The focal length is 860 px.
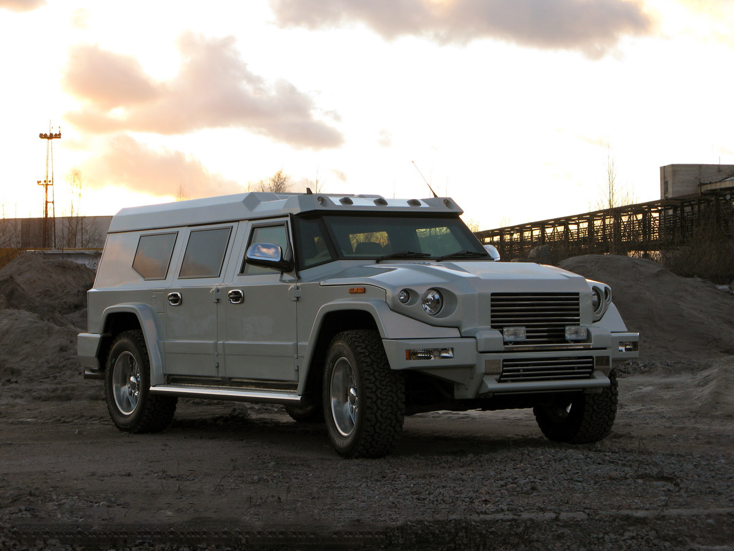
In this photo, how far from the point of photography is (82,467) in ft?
21.5

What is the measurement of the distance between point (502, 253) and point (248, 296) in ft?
93.0

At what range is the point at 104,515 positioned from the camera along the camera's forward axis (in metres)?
4.83

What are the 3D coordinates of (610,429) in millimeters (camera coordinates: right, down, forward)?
(2027, 1277, 7195)

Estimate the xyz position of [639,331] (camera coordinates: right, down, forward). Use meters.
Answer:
(5.64, 1.16, 17.92)

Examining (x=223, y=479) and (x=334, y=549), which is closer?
(x=334, y=549)

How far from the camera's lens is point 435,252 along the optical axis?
7.71m

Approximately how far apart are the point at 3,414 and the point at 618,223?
975 inches

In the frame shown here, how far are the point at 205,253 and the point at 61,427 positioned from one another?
299 cm

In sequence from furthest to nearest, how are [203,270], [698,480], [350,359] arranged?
[203,270], [350,359], [698,480]

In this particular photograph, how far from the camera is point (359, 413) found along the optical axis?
20.6 feet

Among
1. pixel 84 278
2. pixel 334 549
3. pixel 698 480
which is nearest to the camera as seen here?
pixel 334 549

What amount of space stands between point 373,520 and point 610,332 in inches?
117

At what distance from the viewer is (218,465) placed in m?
6.51

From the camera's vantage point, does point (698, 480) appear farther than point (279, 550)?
Yes

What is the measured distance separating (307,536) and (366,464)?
1.78m

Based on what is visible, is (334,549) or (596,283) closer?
(334,549)

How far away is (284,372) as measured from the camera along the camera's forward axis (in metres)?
7.28

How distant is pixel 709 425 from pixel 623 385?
3.52 meters

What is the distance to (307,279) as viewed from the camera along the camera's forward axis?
7.16 metres

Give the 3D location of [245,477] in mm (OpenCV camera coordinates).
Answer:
(-829, 1377, 5902)

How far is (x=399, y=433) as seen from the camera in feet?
20.8

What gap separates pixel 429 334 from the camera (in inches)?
241
